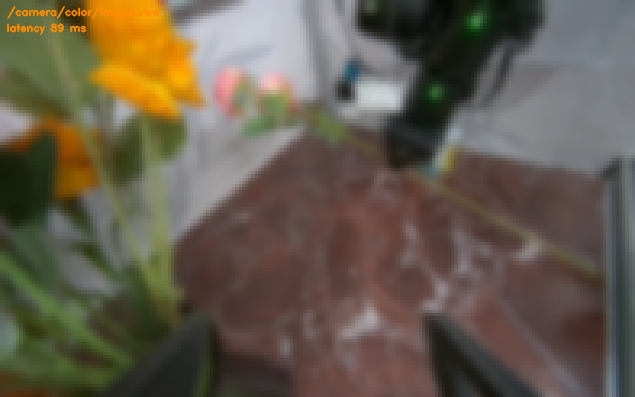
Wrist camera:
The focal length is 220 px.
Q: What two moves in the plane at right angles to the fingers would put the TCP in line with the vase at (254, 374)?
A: left by 0.062 m, then down by 0.164 m
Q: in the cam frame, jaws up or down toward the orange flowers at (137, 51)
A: up
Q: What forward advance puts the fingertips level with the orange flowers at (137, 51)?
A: 0.073 m
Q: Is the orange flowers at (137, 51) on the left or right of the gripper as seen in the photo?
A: left
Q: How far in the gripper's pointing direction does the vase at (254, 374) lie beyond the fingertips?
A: 0.062 m
